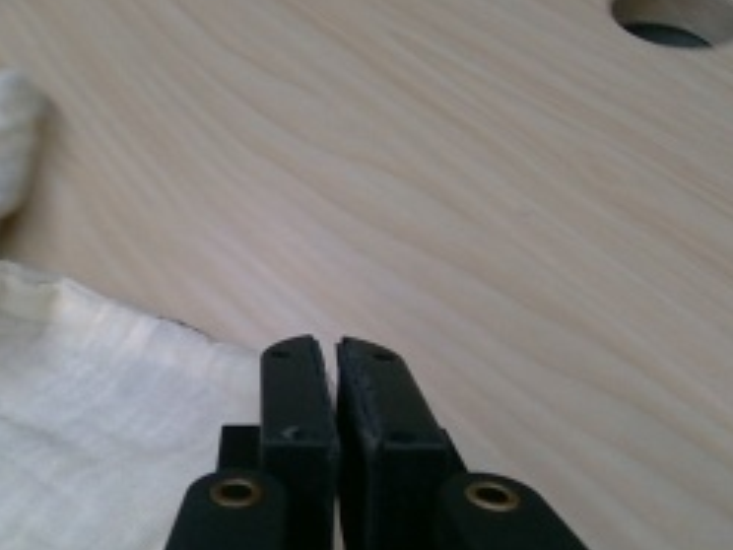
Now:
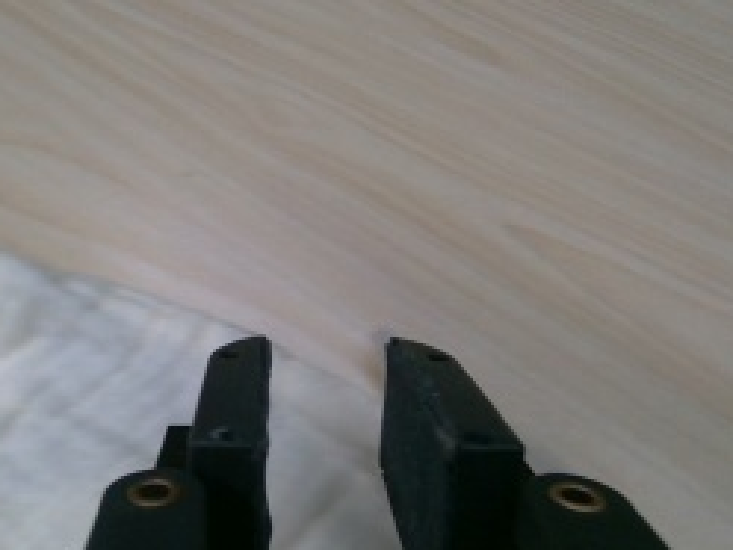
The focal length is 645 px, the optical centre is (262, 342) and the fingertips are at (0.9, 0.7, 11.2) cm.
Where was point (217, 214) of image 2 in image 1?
[557, 255]
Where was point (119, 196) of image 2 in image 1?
[461, 223]
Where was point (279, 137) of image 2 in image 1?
[609, 192]
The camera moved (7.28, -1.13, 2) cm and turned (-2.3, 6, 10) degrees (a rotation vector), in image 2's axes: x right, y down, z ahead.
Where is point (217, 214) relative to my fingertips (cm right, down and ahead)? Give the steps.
In image 1: (557, 255)
Lens distortion: small
With the camera's turn undone = (557, 255) rotated by (2.3, -6, -10) degrees = (460, 190)
Shift in x = 460 - 217 = 243 px
Pixels from centre = 460 - 262 = 198 px
Depth = (focal length × move right - pixels from centre × move ahead) / shift = (645 × 7.28 - 198 × 2) / 243 = (4695.6 - 396) / 243 = 4299.6 / 243 = 17.7 cm
Right of the camera = (x - centre x) × depth / focal length = (217 - 262) × 17.7 / 645 = -1.2 cm
Down from the camera = (y - centre y) × depth / focal length = (214 - 342) × 17.7 / 645 = -3.5 cm
Offset = (right, down, depth) - fingertips = (-1.2, -3.5, 17.7) - (0.9, 0.7, 11.2) = (-2.1, -4.2, 6.5) cm
Between the fingers? no
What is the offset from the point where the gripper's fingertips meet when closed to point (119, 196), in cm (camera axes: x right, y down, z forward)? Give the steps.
In image 1: (461, 223)
Lens distortion: small
With the camera's turn undone = (461, 223) rotated by (2.3, -6, -10) degrees = (366, 173)
Shift in x = 366 - 119 = 247 px
Pixels from centre = 366 - 262 = 104 px
Depth = (focal length × move right - pixels from centre × move ahead) / shift = (645 × 7.28 - 104 × 2) / 247 = (4695.6 - 208) / 247 = 4487.6 / 247 = 18.2 cm
Right of the camera = (x - centre x) × depth / focal length = (119 - 262) × 18.2 / 645 = -4.0 cm
Down from the camera = (y - centre y) × depth / focal length = (196 - 342) × 18.2 / 645 = -4.1 cm
Offset = (right, down, depth) - fingertips = (-4.0, -4.1, 18.2) - (0.9, 0.7, 11.2) = (-4.9, -4.8, 7.0) cm
Between the fingers? no
